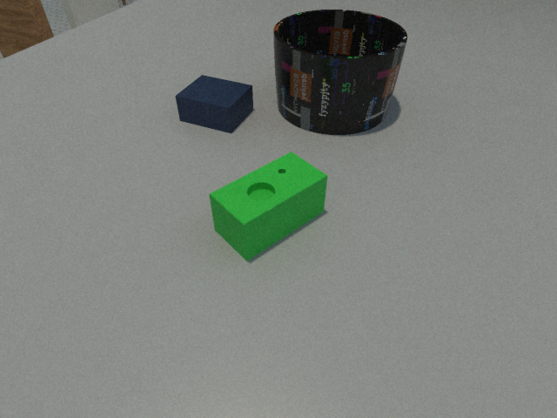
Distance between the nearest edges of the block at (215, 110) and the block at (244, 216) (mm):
98
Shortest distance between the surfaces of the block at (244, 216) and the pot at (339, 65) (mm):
83
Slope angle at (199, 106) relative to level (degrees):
89
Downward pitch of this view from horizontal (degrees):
44
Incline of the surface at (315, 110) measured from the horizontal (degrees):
86
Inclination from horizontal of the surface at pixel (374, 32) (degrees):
88
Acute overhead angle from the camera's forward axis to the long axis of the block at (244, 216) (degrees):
49
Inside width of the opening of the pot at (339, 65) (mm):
117
